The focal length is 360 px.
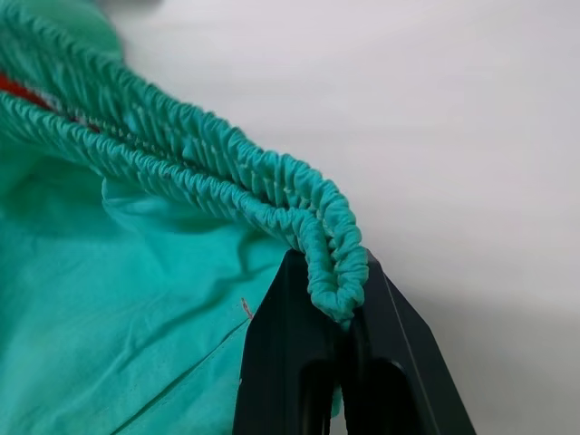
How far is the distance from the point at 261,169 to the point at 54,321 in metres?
0.10

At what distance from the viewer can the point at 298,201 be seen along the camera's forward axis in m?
0.08

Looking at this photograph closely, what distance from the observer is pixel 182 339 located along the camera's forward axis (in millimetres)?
111

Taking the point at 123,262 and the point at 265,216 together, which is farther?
the point at 123,262

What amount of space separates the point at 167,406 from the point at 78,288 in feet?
0.18

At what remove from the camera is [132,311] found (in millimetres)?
118

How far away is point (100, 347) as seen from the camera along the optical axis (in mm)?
117

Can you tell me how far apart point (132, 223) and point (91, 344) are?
42mm

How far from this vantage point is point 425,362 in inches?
2.32

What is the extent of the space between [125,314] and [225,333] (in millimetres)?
37

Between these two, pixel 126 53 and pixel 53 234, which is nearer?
pixel 53 234

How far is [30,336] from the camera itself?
128mm

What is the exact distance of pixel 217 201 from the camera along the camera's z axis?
3.52 inches

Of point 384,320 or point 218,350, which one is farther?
point 218,350

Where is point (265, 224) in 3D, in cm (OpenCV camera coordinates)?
(-0.4, 0.1, 8.0)

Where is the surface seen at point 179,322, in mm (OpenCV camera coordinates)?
(-33, 33, 113)

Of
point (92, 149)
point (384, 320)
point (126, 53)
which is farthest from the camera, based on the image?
point (126, 53)

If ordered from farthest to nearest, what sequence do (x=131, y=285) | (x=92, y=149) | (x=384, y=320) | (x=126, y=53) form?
(x=126, y=53)
(x=131, y=285)
(x=92, y=149)
(x=384, y=320)

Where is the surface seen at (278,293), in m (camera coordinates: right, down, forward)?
(-0.001, 0.014, 0.067)

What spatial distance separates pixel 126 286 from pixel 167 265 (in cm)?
1.8

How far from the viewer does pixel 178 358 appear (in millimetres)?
109

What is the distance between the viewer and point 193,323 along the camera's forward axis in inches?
4.40
